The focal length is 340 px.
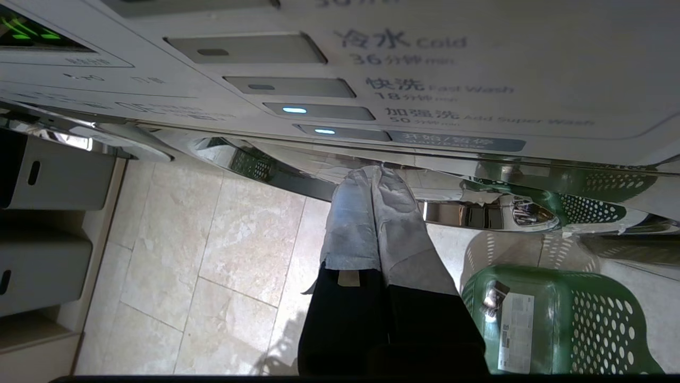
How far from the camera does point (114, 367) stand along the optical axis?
4.294ft

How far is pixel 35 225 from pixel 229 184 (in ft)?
2.63

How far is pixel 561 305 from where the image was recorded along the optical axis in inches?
31.82

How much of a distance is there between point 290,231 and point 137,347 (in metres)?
0.78

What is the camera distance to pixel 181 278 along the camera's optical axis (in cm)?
124.2

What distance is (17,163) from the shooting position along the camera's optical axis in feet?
3.52

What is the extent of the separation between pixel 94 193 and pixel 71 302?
465 mm

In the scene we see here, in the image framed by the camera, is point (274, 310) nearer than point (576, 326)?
No

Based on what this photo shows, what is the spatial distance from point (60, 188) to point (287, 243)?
836mm

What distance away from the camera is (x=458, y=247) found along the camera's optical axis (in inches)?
36.33

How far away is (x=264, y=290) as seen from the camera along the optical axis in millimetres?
1114

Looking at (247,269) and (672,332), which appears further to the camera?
(247,269)

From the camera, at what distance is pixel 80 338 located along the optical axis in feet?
4.53

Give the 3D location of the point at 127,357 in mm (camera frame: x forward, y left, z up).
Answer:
(1290, 806, -637)

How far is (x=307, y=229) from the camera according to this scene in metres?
1.09

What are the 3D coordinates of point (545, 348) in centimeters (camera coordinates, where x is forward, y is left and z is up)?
(82.0, -50.3, -38.3)
